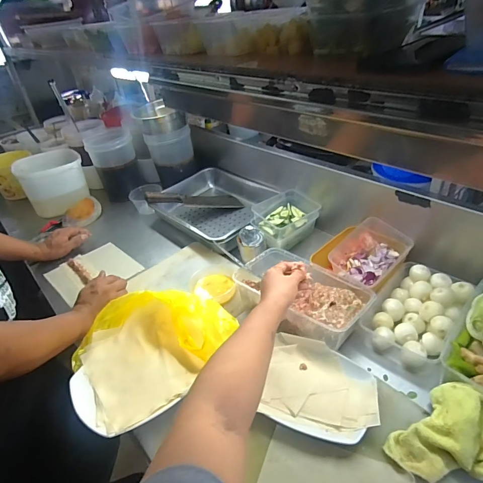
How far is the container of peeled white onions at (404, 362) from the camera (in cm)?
68.6
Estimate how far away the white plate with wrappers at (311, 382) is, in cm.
58.4
